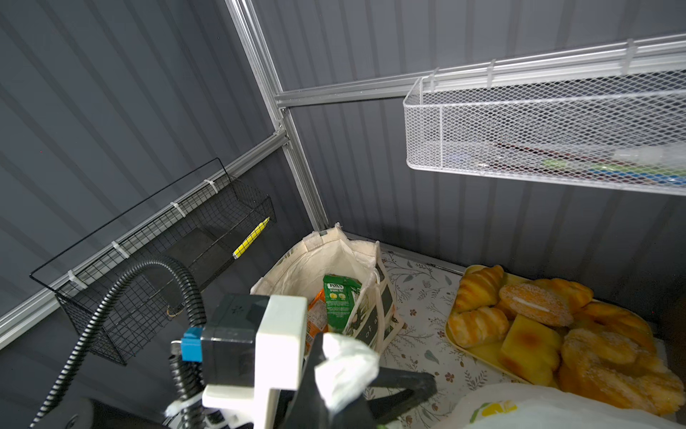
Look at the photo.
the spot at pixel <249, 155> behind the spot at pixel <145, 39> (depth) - 19.3 centimetres
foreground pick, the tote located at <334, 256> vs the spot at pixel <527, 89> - the spot at pixel <527, 89>
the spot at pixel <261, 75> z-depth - 65.0 centimetres
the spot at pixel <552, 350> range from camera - 42.2 centimetres
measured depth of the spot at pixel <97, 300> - 46.1 centimetres
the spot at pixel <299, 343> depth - 10.4 centimetres
